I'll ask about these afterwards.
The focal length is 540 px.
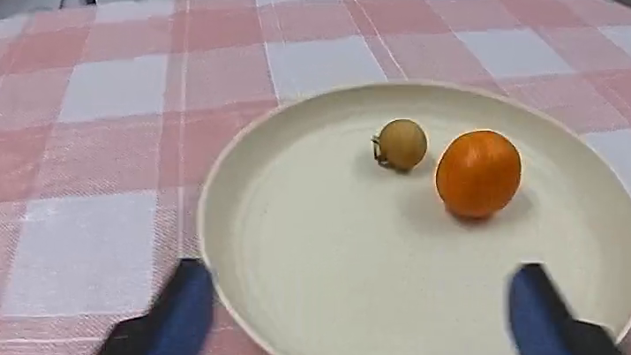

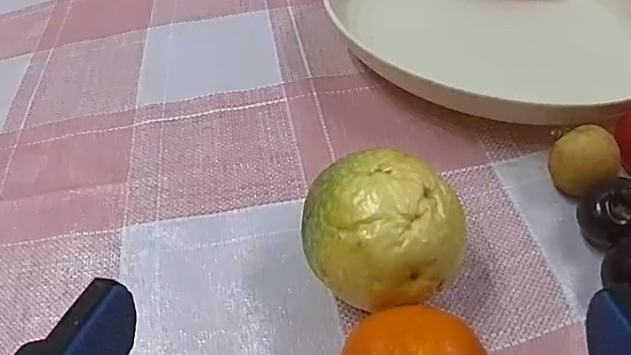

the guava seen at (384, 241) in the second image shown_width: 4.7 cm
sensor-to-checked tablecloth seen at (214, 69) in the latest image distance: 26.7 cm
